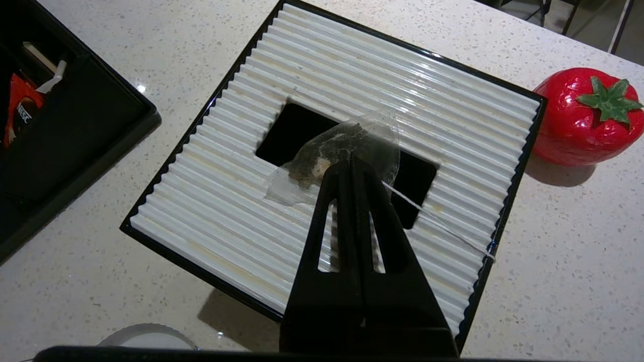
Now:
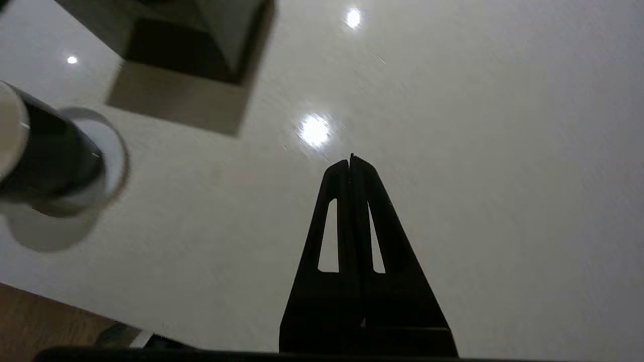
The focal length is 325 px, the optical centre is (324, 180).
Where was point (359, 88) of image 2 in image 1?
[511, 327]
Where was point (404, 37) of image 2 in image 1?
[574, 264]
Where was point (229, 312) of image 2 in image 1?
out of view
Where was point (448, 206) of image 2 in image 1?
out of view
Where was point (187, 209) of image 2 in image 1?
out of view
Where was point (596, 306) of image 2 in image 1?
out of view
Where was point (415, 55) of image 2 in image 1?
[588, 293]
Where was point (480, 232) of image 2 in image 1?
out of view
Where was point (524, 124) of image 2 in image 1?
out of view
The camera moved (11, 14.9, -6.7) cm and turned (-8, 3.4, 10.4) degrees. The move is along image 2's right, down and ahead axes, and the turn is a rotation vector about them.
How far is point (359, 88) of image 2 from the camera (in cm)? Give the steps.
Same point in image 1: (511, 327)
Lens distortion: small
With the camera's turn undone = (511, 327) rotated by (8, -3.4, -10.4) degrees = (496, 241)
Shift in y = 241 - 88 = 153 px
Pixels from centre = 241 - 180 = 61 px
Depth = (focal length * move down - pixels from centre * move ahead) / shift = (325 * 14.9 - 61 * (-6.7)) / 153 = (4842.5 - (-408.7)) / 153 = 5251.2 / 153 = 34.3 cm
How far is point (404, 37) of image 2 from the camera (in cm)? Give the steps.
Same point in image 1: (574, 264)
Lens distortion: small
With the camera's turn undone = (574, 264) rotated by (8, -3.4, -10.4) degrees = (547, 173)
Shift in x = 547 - 404 = 143 px
Pixels from centre = 547 - 324 = 223 px
Depth = (focal length * move right - pixels from centre * move ahead) / shift = (325 * 11 - 223 * (-6.7)) / 143 = (3575 - (-1494.1)) / 143 = 5069.1 / 143 = 35.4 cm
